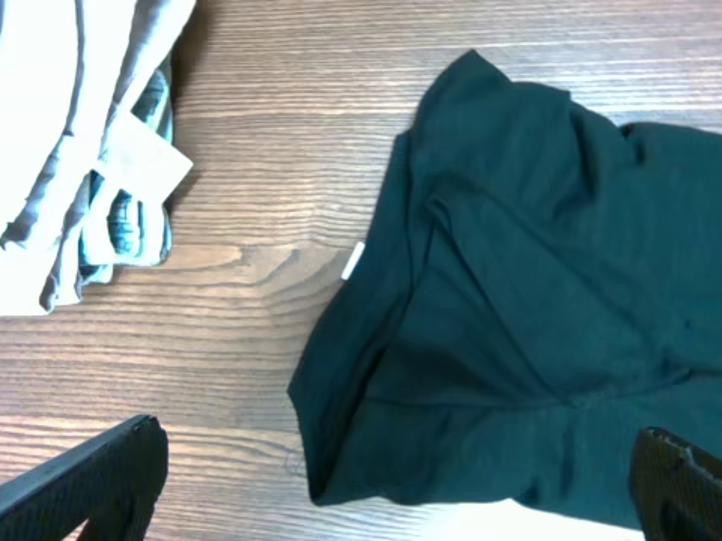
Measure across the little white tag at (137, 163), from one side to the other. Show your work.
Real span ≈ 3.6 cm
Edge pixels: (120, 185), (159, 136)
Span in pixels = √((159 - 120)² + (185 - 136)²) = 63 px
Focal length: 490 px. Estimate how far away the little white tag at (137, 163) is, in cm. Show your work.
Distance = focal length × real span / span in pixels = 490 × 3.6 / 63 = 28.0 cm
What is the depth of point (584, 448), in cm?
30.6
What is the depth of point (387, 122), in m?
0.317
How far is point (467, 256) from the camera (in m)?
0.309
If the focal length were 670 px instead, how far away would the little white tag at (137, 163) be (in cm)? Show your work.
Distance = focal length × real span / span in pixels = 670 × 3.6 / 63 = 38.3 cm
